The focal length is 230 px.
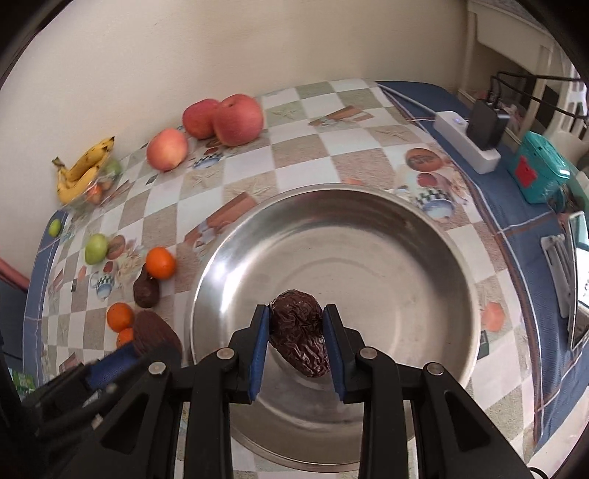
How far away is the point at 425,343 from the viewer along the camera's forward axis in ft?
0.513

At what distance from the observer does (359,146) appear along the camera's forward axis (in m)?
0.252

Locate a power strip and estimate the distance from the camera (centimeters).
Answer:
(466, 142), 22.0 centimeters

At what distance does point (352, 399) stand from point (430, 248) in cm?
15.6

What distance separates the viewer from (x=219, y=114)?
26.7 cm

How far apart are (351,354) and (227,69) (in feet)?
1.579

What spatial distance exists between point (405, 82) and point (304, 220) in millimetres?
449

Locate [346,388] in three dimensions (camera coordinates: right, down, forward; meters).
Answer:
(0.018, 0.046, 0.066)

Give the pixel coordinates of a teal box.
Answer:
[539, 173]

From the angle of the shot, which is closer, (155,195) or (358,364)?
(358,364)

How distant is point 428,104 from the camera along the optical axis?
0.305 m

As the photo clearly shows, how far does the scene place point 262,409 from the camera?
15.3cm

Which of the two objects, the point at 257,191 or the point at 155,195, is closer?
the point at 257,191

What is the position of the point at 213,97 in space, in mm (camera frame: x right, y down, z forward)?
(-163, -319, 362)

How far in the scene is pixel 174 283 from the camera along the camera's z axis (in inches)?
8.90

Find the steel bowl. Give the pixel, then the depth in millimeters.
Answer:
(423,228), 174 millimeters

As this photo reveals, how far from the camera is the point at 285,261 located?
0.697ft

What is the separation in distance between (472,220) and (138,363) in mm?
316

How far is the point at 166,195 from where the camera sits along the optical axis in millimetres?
285

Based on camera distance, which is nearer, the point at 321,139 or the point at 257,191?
the point at 257,191
